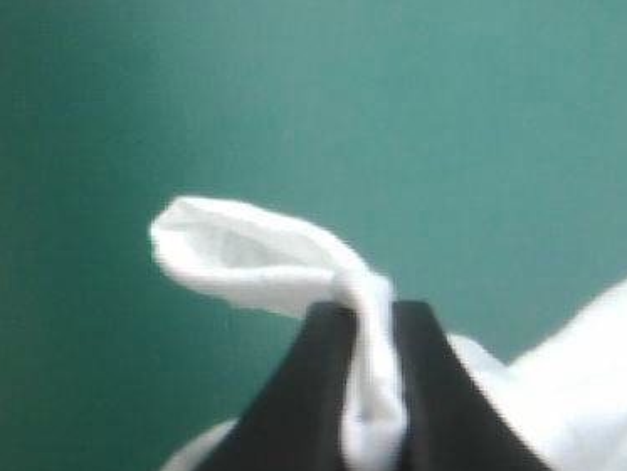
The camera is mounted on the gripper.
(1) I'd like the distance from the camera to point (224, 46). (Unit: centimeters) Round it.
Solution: 49
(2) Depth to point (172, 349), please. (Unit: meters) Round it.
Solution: 0.44
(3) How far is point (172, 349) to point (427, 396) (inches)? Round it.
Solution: 14
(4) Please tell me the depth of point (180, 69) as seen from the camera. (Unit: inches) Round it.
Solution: 19
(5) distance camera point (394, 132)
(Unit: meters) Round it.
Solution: 0.47
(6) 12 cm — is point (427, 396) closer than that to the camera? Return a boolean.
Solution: True
